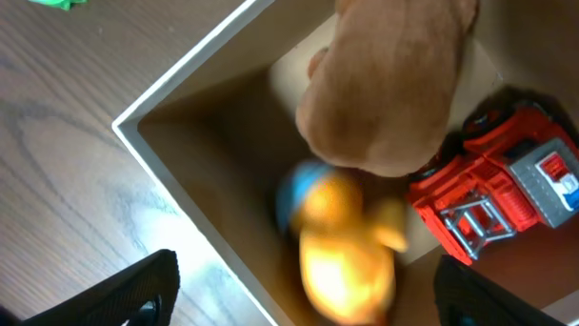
> Robot, how far forward along the tool axis is the plush at pixel (x=373, y=108) from your fingertips?
A) 0.07 meters
B) 0.02 meters
C) 0.01 meters
D) 0.04 meters
A)
> Based on this wrist cam shot, is the plush at pixel (x=373, y=108) left of where the TCP is now?
A) No
B) Yes
A)
> What vertical correction in the tool frame aligns the tool tip with the plush at pixel (x=373, y=108)?
A) up by 0.03 meters
B) down by 0.03 meters
A)
